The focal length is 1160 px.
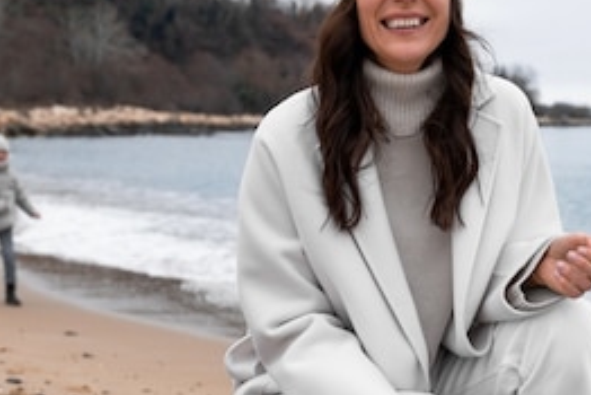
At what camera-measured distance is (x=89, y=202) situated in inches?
912

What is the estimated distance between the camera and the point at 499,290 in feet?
8.55

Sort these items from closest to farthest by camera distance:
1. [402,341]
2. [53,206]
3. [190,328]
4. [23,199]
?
1. [402,341]
2. [190,328]
3. [23,199]
4. [53,206]

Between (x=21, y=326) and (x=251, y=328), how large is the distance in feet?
20.3

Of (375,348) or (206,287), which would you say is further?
(206,287)

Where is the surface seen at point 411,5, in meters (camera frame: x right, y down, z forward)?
(0.27, -0.44, 2.68)

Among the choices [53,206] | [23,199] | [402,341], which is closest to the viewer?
[402,341]

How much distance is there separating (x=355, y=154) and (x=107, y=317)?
270 inches

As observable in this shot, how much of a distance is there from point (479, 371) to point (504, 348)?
0.08 metres

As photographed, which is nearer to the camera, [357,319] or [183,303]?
[357,319]

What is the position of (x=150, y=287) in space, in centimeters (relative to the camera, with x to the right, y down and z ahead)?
(-136, 86, 1112)

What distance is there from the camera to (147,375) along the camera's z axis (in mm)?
6802

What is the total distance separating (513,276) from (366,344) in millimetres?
369

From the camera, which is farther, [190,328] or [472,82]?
[190,328]

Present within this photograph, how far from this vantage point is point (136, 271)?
40.6 ft

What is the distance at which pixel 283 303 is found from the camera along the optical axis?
269 cm

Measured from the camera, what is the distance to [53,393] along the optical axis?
233 inches

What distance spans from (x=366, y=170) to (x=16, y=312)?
703 centimetres

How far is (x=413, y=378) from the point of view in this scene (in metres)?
2.61

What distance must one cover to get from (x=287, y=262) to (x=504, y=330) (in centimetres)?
53

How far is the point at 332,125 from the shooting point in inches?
107

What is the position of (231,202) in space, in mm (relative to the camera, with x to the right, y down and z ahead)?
(-1374, 106, 25531)

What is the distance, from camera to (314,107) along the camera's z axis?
2814 mm
